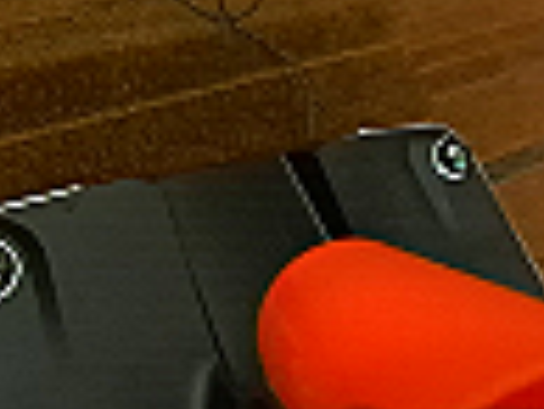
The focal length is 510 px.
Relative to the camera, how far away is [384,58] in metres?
1.108

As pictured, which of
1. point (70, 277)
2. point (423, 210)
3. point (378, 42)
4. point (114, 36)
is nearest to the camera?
point (70, 277)

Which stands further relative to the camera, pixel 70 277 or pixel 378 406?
pixel 70 277

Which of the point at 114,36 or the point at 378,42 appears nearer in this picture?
the point at 114,36

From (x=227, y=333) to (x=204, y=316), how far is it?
0.037m

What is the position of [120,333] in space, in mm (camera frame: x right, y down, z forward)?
(-133, 113, 435)

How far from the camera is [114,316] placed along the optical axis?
0.438 metres

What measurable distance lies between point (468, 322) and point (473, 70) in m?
1.147

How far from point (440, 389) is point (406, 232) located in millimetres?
461

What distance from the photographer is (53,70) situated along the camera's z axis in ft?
2.525

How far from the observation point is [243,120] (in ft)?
2.975

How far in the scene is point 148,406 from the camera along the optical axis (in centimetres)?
42.4

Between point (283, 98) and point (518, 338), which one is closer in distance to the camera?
point (518, 338)

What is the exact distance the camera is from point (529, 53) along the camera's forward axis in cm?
133.2

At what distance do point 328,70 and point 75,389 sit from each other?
80.0cm

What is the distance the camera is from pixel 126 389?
0.422 metres

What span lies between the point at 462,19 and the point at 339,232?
887mm

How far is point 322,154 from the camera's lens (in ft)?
1.973

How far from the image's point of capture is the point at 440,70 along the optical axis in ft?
3.864

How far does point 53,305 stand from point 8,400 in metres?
0.081

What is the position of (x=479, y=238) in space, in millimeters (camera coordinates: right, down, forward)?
(244, 40, 654)

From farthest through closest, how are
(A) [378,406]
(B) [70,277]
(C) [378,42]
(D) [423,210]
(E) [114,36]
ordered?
1. (C) [378,42]
2. (E) [114,36]
3. (D) [423,210]
4. (B) [70,277]
5. (A) [378,406]

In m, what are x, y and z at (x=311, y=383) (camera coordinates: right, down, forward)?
(0.015, 0.072, 0.212)
